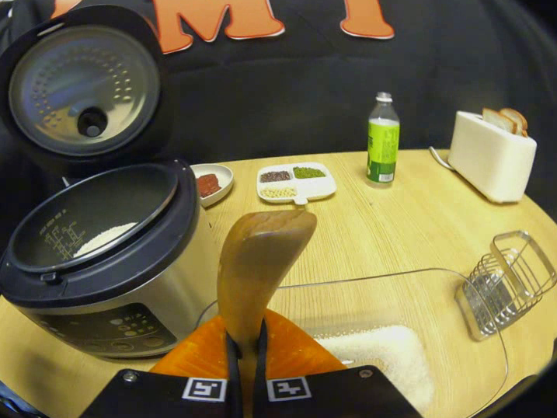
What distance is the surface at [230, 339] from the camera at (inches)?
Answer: 4.0 inches
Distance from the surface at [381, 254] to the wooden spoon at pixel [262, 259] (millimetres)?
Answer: 299 millimetres
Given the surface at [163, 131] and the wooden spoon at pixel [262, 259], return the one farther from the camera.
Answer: the surface at [163, 131]
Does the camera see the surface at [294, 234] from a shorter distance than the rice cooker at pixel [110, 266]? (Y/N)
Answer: Y
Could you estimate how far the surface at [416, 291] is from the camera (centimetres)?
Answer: 26.3 centimetres
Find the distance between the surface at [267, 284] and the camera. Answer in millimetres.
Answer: 91 millimetres
